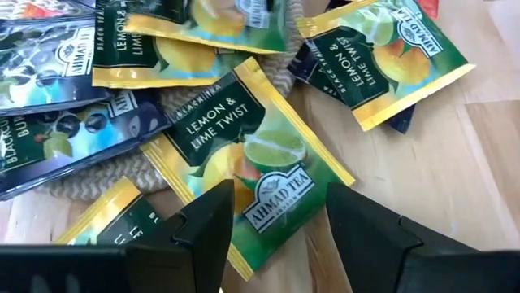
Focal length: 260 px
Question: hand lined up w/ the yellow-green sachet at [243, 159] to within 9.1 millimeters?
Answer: no

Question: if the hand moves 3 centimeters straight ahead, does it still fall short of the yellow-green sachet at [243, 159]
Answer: no

